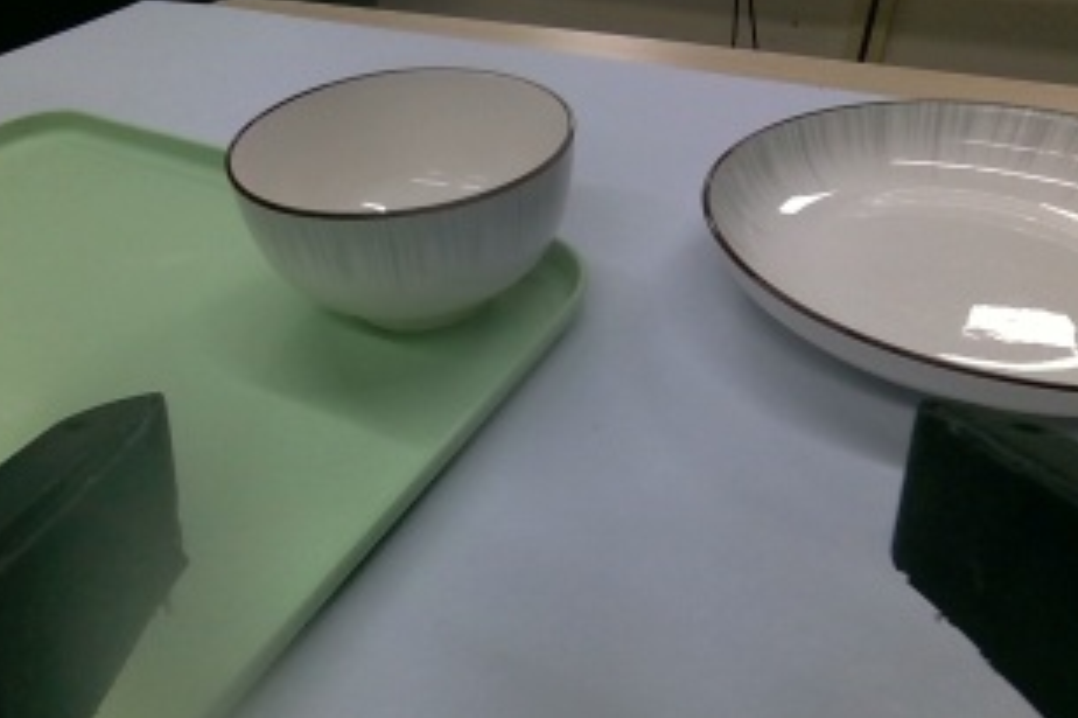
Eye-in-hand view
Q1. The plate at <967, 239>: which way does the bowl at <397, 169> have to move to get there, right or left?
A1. right

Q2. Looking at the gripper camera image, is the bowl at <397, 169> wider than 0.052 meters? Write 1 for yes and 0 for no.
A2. 1

